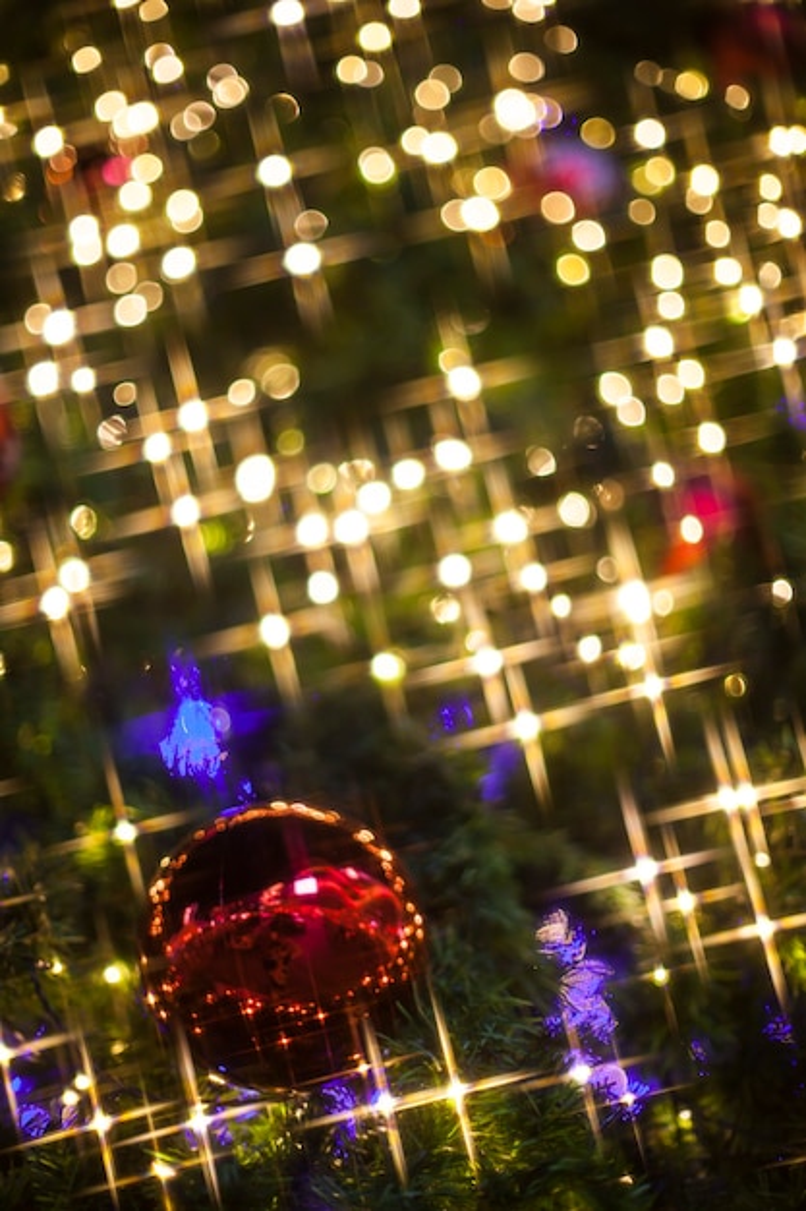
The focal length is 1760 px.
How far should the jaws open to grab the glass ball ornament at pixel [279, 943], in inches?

About 3.1 inches.

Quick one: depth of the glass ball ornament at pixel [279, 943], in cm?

The camera is 49.0 centimeters from the glass ball ornament at pixel [279, 943].

